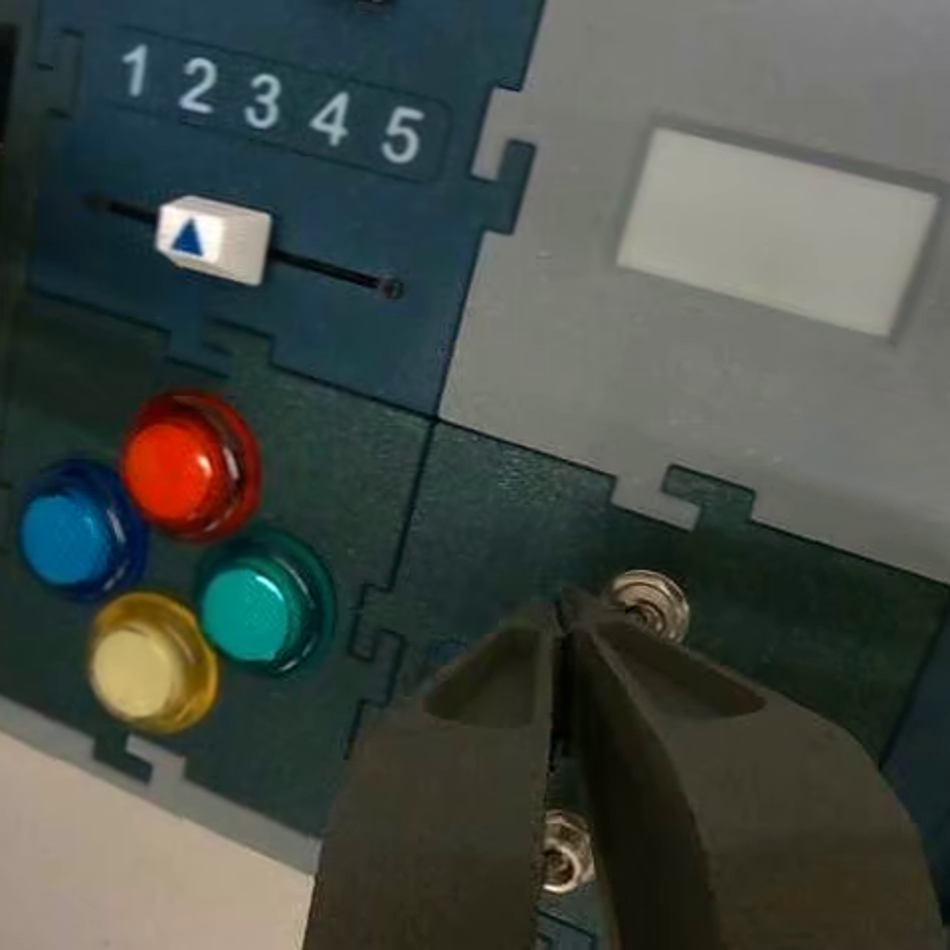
Q1. To place a cup beside the top switch at <214, 236> on the side away from the round silver nut at <646, 592>, should it go right or left of the top switch at <214, 236> in the image?
[A] left
[B] right
A1. [A] left

Q2. If this image were projected onto a thin translucent screen, which side of the round silver nut at <646, 592> would the top switch at <214, 236> seem to be on, right or left, to someone standing behind the screen?
[A] left
[B] right
A2. [B] right

Q3. Which of the round silver nut at <646, 592> or the top switch at <214, 236> has the larger y coordinate if y increases downward in the image?
[A] the top switch
[B] the round silver nut
A3. [B] the round silver nut

